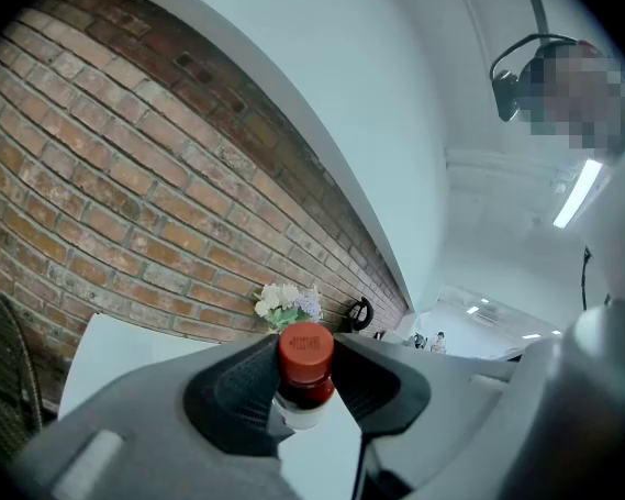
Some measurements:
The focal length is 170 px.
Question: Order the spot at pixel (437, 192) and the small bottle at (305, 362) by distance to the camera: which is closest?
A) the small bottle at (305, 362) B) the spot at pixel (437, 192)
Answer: A

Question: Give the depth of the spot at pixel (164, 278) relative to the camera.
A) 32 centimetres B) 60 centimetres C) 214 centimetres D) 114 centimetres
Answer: A

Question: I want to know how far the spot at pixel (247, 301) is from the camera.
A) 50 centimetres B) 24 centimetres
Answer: A

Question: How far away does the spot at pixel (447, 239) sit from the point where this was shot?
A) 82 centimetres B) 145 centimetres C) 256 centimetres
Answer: C

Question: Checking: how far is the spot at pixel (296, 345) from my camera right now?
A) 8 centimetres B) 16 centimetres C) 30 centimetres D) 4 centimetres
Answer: A

